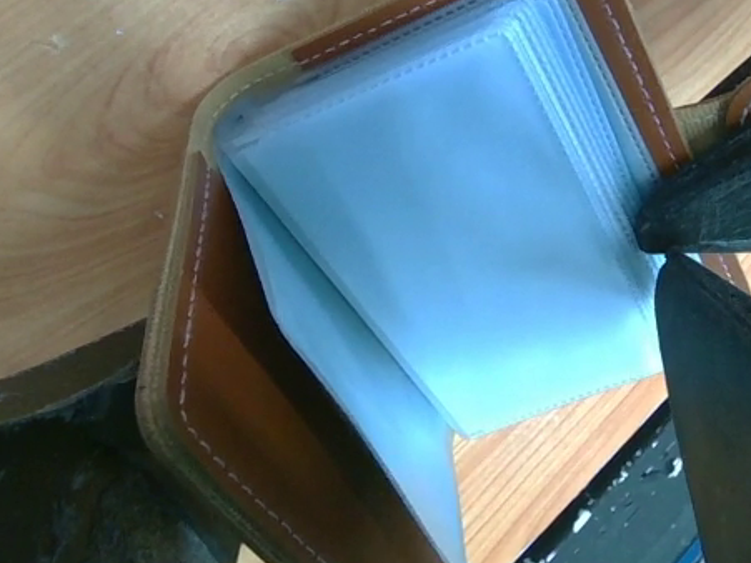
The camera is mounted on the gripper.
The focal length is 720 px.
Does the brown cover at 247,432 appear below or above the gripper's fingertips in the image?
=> Below
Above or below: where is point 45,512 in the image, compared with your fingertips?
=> Below
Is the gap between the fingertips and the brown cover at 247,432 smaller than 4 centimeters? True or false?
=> False
